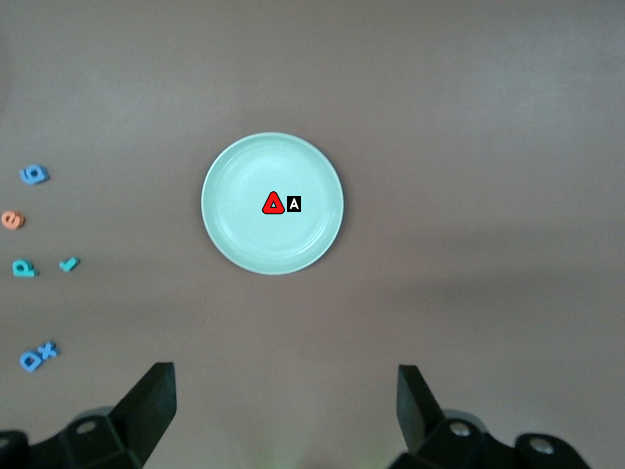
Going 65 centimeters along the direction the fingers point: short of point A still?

no

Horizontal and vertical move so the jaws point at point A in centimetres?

left by 4.5 centimeters; up by 6.3 centimeters

